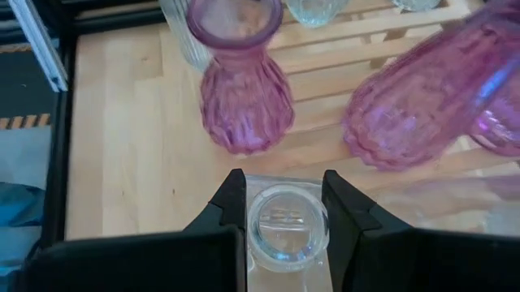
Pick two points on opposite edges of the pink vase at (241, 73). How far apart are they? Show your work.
Real span ≈ 4.1 cm
Opposite edges: (203, 78), (280, 70)
Span in pixels = sqrt((280 - 203)^2 + (78 - 70)^2) = 77 px
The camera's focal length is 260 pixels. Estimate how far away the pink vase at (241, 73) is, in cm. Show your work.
Depth = focal length * real span / span in pixels = 260 * 4.1 / 77 = 13.8 cm
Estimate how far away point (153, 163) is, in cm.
37.5
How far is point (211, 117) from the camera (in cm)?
14.9
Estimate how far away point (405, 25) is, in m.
0.24
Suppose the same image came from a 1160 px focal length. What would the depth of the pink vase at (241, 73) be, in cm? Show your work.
Depth = focal length * real span / span in pixels = 1160 * 4.1 / 77 = 61.8 cm
